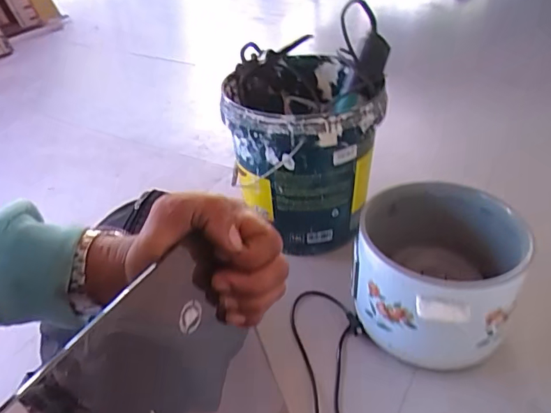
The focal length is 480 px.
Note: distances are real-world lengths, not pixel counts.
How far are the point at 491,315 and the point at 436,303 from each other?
3.60 inches

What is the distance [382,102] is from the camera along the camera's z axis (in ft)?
2.614

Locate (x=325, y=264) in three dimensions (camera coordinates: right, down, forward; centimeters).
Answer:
(10.1, 11.7, 95.1)

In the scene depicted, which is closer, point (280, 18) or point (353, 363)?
point (353, 363)

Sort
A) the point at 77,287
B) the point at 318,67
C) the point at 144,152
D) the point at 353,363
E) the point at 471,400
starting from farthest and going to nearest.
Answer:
1. the point at 144,152
2. the point at 318,67
3. the point at 353,363
4. the point at 471,400
5. the point at 77,287

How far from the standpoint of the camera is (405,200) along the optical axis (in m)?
0.785

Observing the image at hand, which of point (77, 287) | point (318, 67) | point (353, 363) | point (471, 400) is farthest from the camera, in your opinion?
point (318, 67)

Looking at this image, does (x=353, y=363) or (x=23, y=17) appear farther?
(x=23, y=17)

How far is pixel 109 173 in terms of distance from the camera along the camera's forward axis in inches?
50.80

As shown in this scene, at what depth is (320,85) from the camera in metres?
1.002

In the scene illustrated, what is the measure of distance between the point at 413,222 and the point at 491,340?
0.708 ft

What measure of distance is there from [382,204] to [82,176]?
0.888 meters

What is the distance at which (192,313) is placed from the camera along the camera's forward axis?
1.004ft

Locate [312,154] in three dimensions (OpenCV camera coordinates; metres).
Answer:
(0.061, -0.086, 0.785)

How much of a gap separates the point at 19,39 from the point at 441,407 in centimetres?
213.7

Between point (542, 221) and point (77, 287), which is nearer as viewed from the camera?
point (77, 287)

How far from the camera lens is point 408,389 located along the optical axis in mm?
700

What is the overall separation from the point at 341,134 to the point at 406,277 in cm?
25.8

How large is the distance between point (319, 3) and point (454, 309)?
2.181 meters

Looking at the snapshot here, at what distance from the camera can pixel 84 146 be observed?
1296mm

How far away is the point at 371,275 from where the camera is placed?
70.4 cm

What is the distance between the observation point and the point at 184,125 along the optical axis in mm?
1450

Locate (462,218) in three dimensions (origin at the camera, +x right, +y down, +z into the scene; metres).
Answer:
(0.296, 0.018, 0.750)
